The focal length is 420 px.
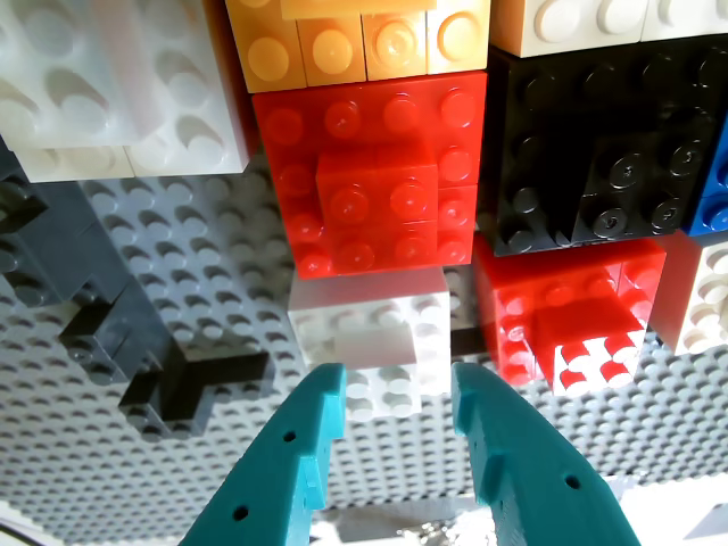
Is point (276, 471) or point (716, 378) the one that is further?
point (716, 378)

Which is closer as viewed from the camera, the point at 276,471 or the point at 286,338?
the point at 276,471

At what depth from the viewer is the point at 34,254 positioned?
7.0 centimetres

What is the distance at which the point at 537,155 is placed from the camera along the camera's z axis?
0.058 m

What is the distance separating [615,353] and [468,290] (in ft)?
0.118

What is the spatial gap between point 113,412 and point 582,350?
0.431ft

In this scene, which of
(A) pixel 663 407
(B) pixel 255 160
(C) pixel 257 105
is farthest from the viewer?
(A) pixel 663 407

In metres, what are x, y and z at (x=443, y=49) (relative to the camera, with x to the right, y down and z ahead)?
(0.011, -0.029, 0.051)

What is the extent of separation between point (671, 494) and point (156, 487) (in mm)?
212

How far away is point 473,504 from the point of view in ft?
0.632

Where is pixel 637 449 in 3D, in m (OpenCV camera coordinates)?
(0.102, 0.054, 0.154)

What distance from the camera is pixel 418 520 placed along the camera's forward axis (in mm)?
202

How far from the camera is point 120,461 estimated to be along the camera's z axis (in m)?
0.150

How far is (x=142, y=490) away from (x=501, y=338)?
15.3 centimetres

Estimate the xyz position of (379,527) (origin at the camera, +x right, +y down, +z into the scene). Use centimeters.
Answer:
(1.4, 10.9, 20.6)

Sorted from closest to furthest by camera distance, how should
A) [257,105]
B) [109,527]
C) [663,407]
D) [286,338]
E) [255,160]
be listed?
[257,105], [255,160], [286,338], [663,407], [109,527]

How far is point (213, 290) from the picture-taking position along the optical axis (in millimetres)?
98

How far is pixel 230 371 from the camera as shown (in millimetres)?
109

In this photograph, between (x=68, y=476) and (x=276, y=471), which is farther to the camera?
(x=68, y=476)

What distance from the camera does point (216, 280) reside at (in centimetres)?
9.5

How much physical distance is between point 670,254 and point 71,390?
15.1cm

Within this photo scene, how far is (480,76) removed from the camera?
5.3 centimetres
